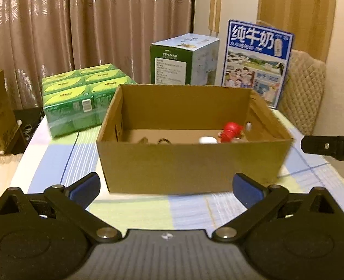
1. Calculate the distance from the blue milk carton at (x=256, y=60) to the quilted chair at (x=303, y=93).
37.3 cm.
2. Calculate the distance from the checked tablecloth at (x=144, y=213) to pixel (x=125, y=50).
129.6 cm.
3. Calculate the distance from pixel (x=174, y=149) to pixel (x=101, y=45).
128.5 cm.
